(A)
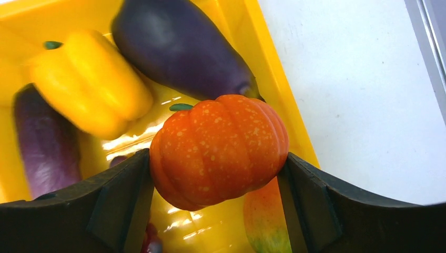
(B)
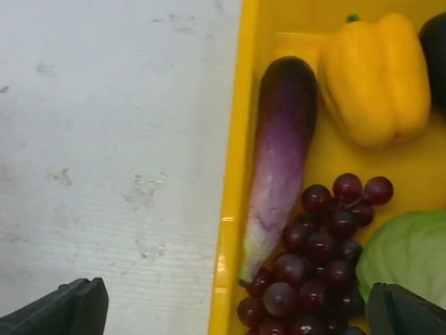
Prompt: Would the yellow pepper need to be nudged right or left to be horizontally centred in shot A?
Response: right

